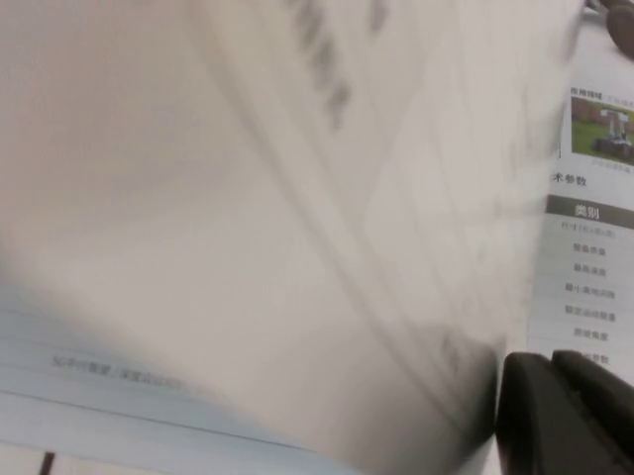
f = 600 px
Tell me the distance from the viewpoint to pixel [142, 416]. Approximately 19.3 centimetres.
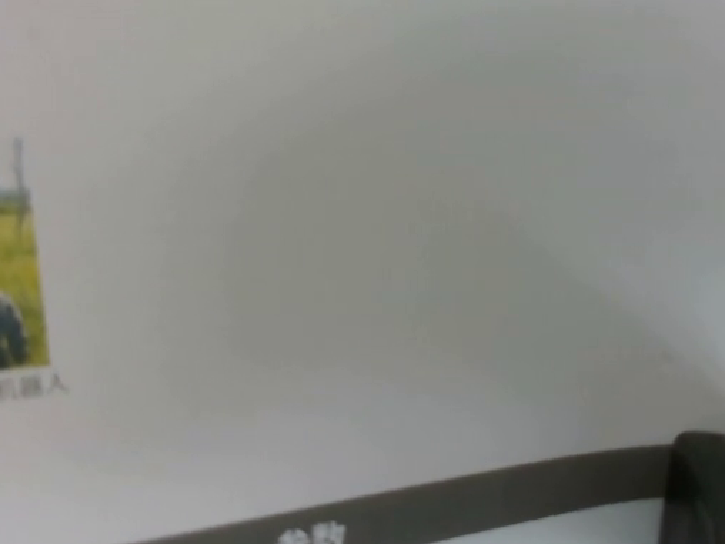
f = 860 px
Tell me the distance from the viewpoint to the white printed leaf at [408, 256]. Approximately 10.8 centimetres.
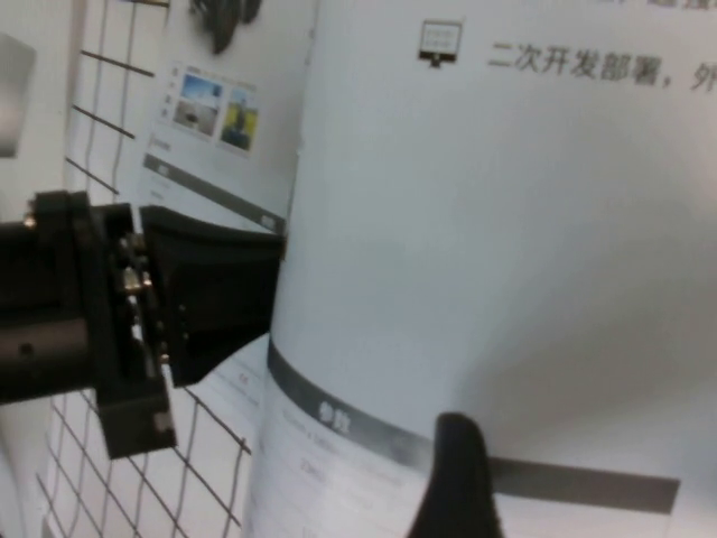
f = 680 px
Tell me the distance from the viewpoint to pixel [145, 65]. Approximately 42.1 centimetres.
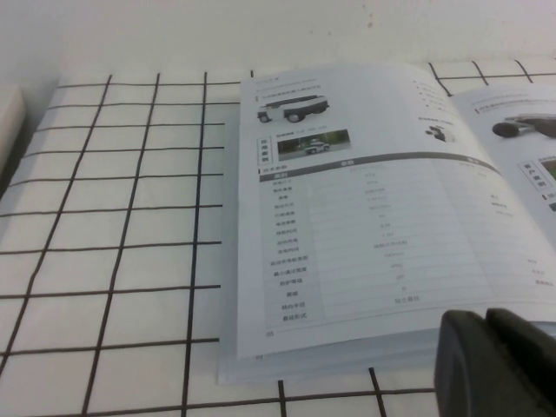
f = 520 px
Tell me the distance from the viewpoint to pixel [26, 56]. Approximately 54.1 centimetres.
